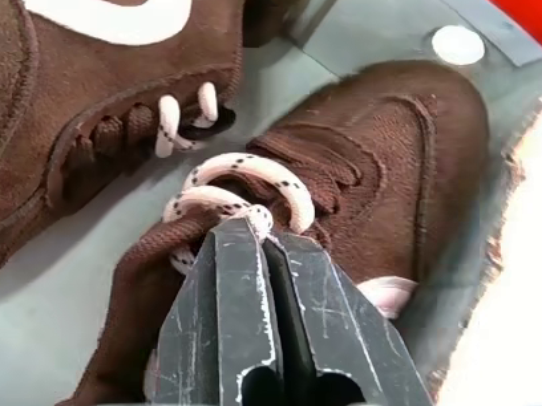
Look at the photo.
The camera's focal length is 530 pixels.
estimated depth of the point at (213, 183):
11.5 centimeters
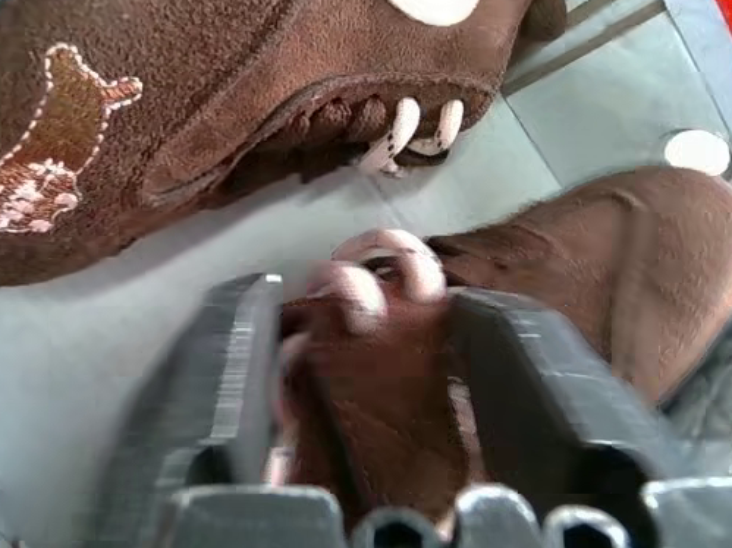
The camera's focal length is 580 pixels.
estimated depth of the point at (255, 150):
12.8 centimeters
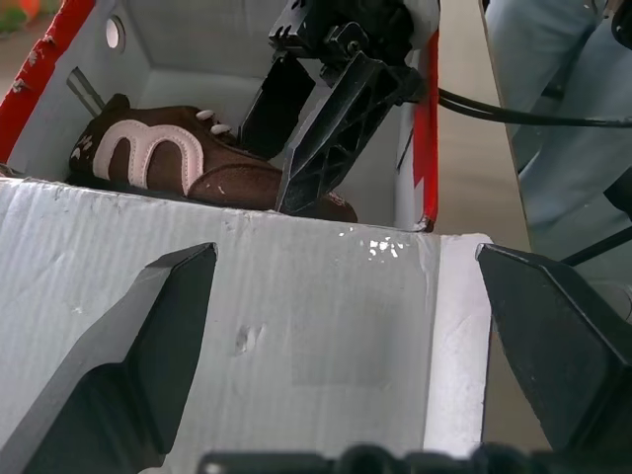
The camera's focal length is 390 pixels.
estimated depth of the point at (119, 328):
6.5 centimeters
